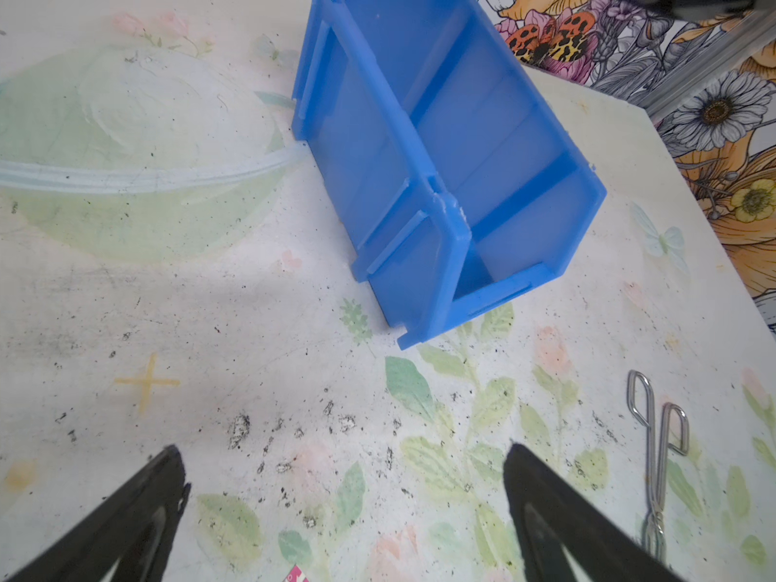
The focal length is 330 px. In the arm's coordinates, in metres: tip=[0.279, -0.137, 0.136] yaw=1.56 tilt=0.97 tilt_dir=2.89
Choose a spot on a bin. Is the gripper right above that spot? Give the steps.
Bin: at (395, 151)
Going straight down, the gripper lands at: (277, 462)
Offset right in the image ≈ 0.035 m
Offset up in the image ≈ 0.142 m
Image right, in the arm's axes = (cos(yaw), sin(yaw)) = (cos(1.56), sin(1.56)) = (0.011, 1.000)
Image up, in the arm's axes = (-sin(yaw), cos(yaw)) = (-1.000, 0.011)
Move = offset right × image right + offset up × image up = 0.035 × (0.011, 1.000) + 0.142 × (-1.000, 0.011) = (-0.142, 0.037) m
Goal = tip + move = (0.279, -0.137) + (-0.142, 0.037) = (0.137, -0.100) m
Length of the move = √((-0.142)² + 0.037²) = 0.147 m
Lined up (within 0.02 m)? 0.147 ≥ 0.02, so no
